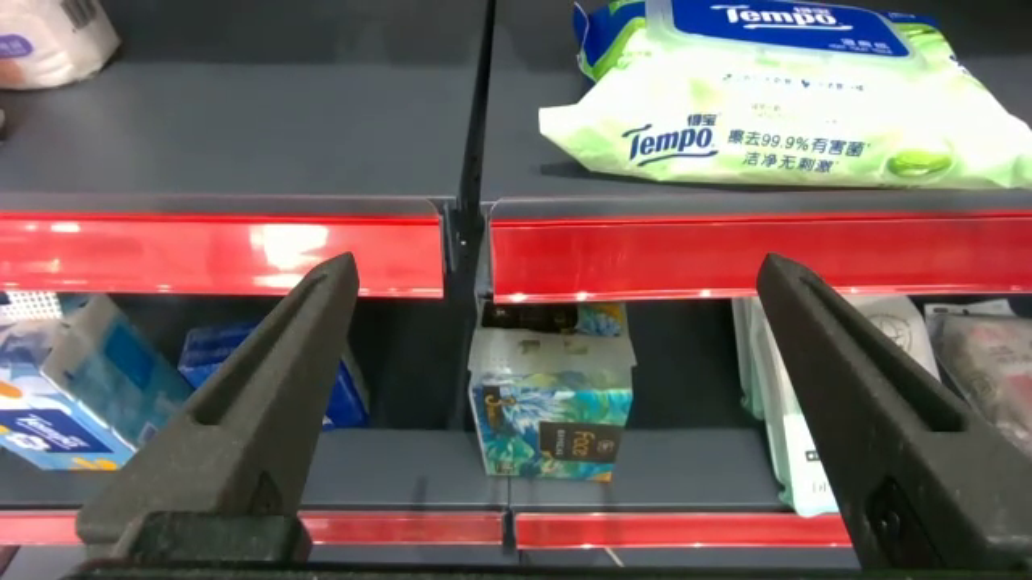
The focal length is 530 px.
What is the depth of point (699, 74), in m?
0.215
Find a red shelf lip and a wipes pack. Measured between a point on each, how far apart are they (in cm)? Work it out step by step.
Red shelf lip: pixel (545, 530), depth ≈ 56.7 cm
Wipes pack: pixel (790, 94), depth ≈ 20.9 cm
Offset across the image ≈ 34.7 cm
Depth offset = 56.7 - 20.9 = 35.8 cm
Straight-line distance = √(offset across the image² + depth offset²) = √(34.7² + 35.8²) = 49.9 cm
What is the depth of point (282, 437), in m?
0.085
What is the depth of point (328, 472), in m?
0.596
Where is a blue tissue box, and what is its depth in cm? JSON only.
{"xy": [213, 340], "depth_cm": 51.6}
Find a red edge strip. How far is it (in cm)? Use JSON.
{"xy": [191, 255], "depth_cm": 25.0}
